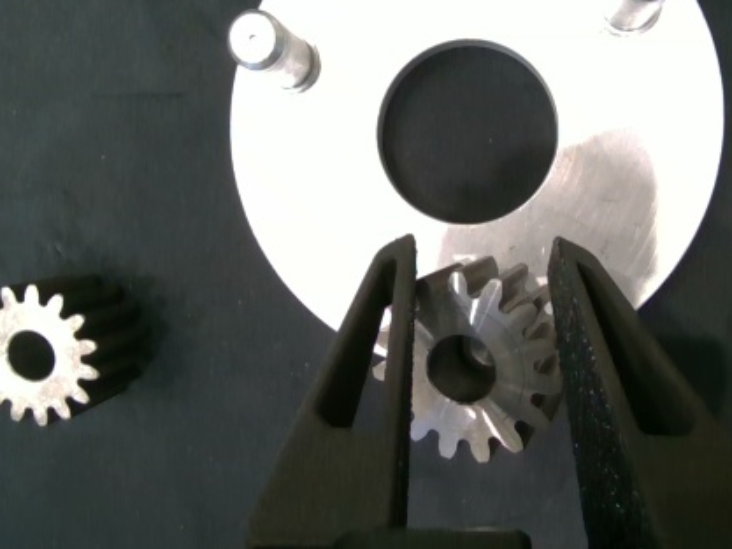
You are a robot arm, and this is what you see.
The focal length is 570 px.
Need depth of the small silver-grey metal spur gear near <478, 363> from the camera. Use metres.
I'd say 0.123 m.
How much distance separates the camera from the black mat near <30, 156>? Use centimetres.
Looks like 19.4 cm.
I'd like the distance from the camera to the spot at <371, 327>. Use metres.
Roughly 0.098 m.
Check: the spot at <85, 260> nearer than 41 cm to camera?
yes
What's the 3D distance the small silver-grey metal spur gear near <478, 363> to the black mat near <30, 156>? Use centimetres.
roughly 15.9 cm
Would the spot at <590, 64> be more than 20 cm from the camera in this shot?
no
